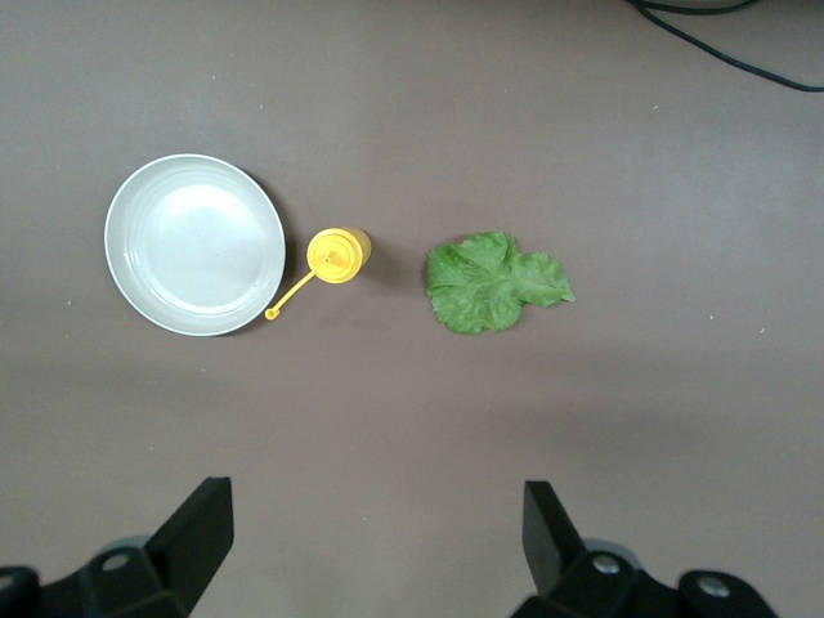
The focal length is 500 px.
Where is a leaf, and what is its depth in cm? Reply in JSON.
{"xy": [482, 280], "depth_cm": 56.4}
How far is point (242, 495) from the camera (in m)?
0.623
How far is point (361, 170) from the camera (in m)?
0.553
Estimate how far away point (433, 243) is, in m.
0.568
